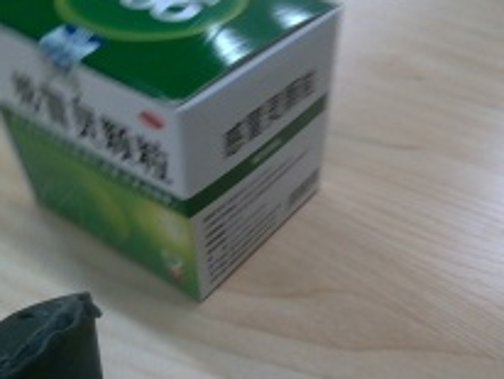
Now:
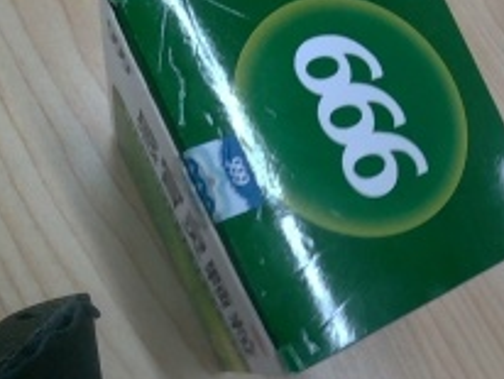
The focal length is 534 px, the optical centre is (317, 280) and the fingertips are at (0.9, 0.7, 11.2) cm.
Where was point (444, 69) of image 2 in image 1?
out of view
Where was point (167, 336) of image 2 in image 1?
[137, 299]
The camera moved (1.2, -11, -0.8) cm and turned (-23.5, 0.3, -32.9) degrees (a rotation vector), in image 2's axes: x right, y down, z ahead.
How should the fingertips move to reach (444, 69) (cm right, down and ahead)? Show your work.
Match in image 1: out of view, so can't triangulate
Depth ≈ 12.0 cm
Right of the camera = (x - centre x) · depth / focal length = (444 - 317) · 12.0 / 534 = 2.9 cm
Down from the camera = (y - centre y) · depth / focal length = (69 - 280) · 12.0 / 534 = -4.7 cm
From the fingertips = (right, down, depth) - fingertips = (2.9, -4.7, 12.0) - (0.9, 0.7, 11.2) = (2.0, -5.4, 0.8) cm
Between the fingers? no
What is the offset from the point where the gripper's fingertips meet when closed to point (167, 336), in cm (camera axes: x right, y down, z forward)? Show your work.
Match in image 1: (137, 299)
Lens distortion: small
Corrected for the turn = (137, 299) rotated by (23.5, -0.3, 32.9) degrees = (201, -36)
Parallax in y = -36 - 336 = -372 px
Pixels from centre = -36 - 280 = -316 px
Depth = (focal length · move down - pixels from centre · move ahead) / parallax = (534 · (-11) - (-316) · (-0.8)) / (-372) = (-5874 - 252.8) / (-372) = -6126.8 / (-372) = 16.5 cm
Right of the camera = (x - centre x) · depth / focal length = (167 - 317) · 16.5 / 534 = -4.6 cm
Down from the camera = (y - centre y) · depth / focal length = (336 - 280) · 16.5 / 534 = 1.7 cm
From the fingertips = (right, down, depth) - fingertips = (-4.6, 1.7, 16.5) - (0.9, 0.7, 11.2) = (-5.5, 1.0, 5.3) cm
Between the fingers? no
